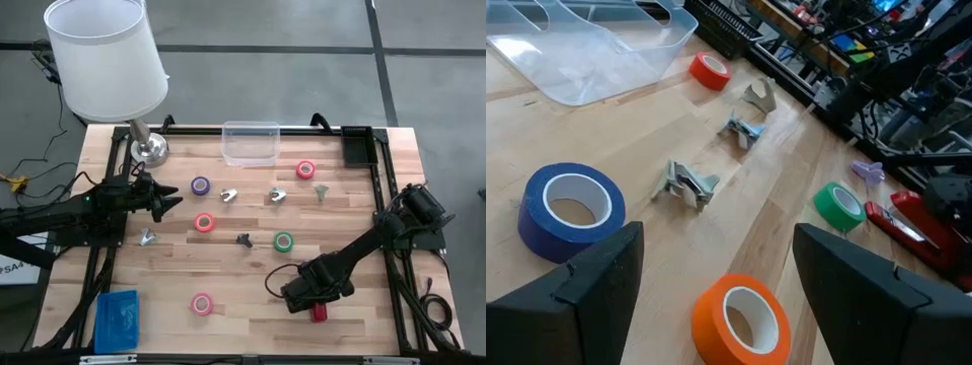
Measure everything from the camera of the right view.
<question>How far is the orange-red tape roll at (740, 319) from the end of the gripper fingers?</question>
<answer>5.8 inches</answer>
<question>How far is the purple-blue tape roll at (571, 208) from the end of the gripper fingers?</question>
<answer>5.8 inches</answer>
